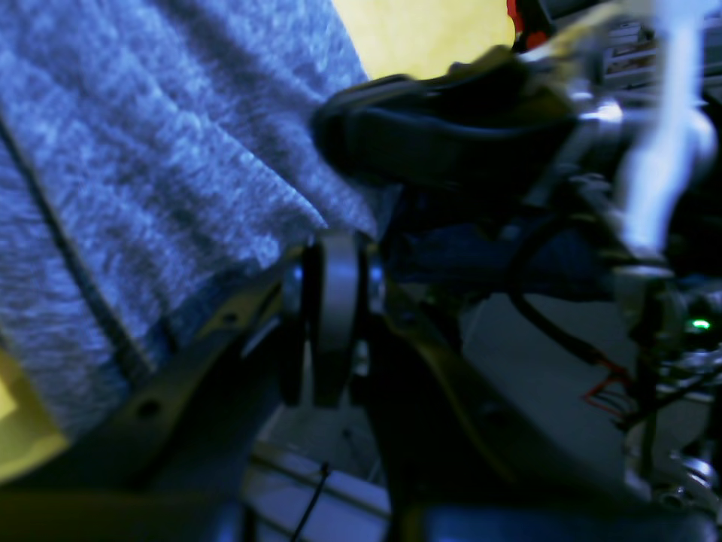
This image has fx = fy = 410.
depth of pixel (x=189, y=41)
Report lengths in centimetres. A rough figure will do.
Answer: About 15 centimetres.
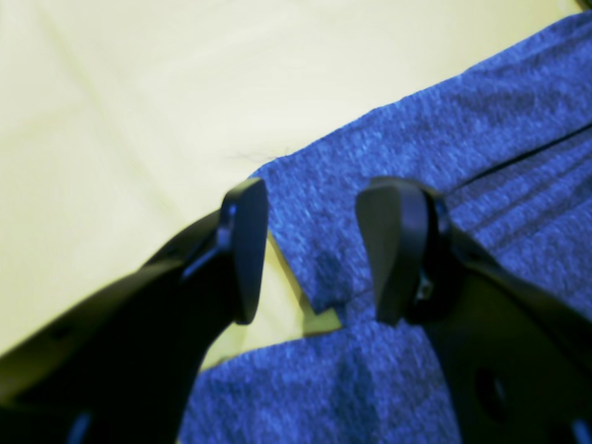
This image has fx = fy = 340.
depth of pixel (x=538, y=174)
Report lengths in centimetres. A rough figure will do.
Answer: About 18 centimetres.
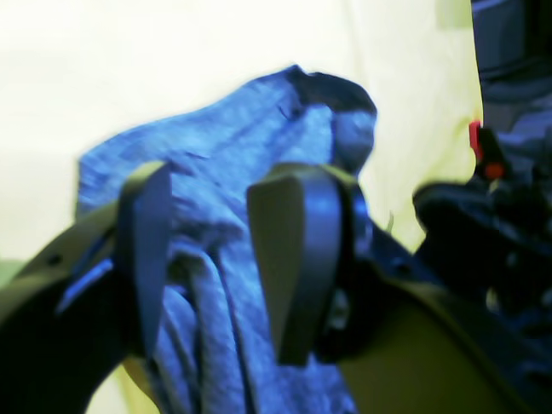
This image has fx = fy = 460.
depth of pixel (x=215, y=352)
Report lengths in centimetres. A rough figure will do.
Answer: About 22 centimetres.
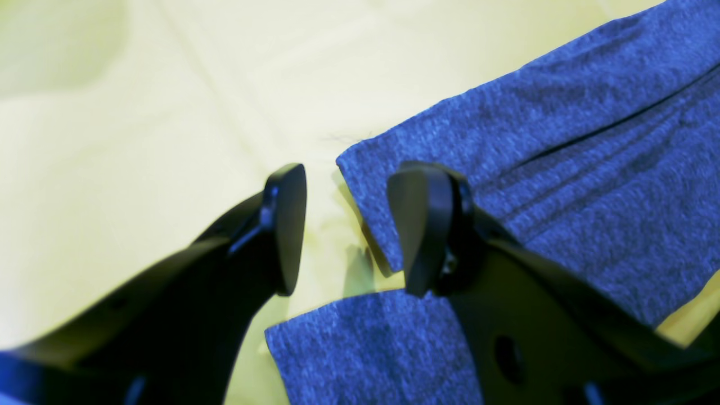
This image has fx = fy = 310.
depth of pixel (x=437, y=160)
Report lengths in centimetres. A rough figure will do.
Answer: About 20 centimetres.
